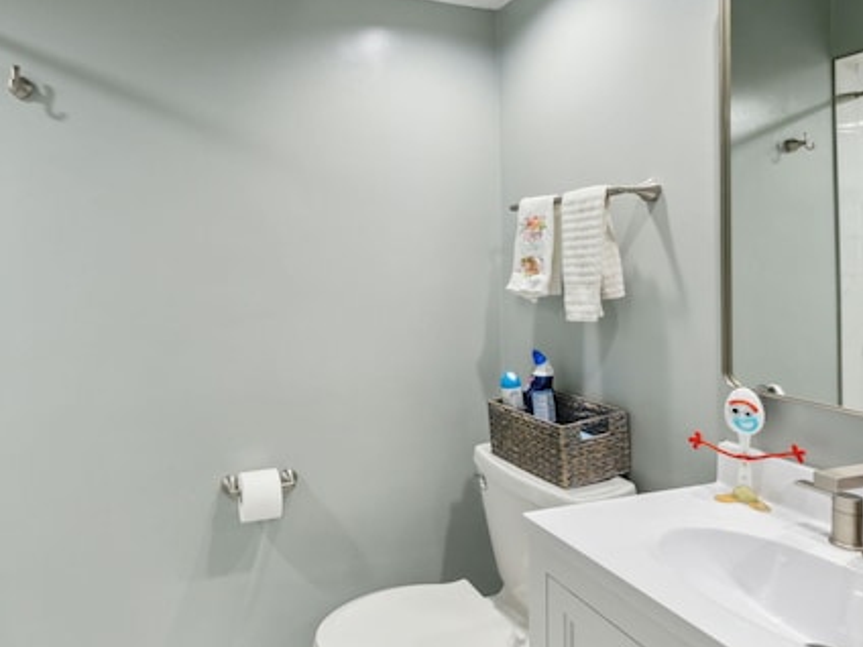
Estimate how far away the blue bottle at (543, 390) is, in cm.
161.9
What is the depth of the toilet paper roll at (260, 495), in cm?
163.8
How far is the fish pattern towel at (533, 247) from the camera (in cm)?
163.2
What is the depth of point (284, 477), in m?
1.695
